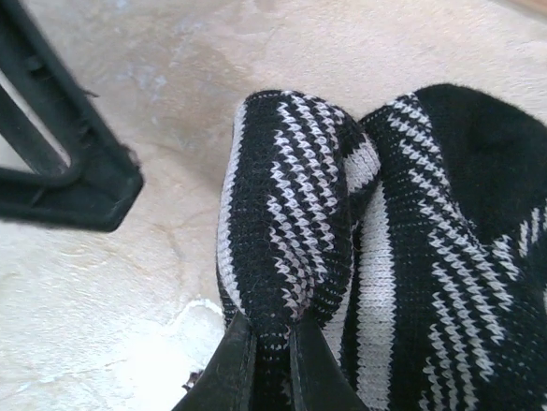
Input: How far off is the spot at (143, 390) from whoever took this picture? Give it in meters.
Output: It's about 0.117m away.
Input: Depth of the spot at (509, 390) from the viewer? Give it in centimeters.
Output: 8.0cm, roughly.
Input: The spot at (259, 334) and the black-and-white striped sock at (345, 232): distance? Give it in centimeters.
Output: My estimate is 3.0cm.
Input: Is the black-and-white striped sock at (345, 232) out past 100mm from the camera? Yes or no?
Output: No.
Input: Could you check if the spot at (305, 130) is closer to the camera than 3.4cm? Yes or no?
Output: No.
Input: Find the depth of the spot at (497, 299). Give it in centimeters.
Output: Maybe 8.5cm.
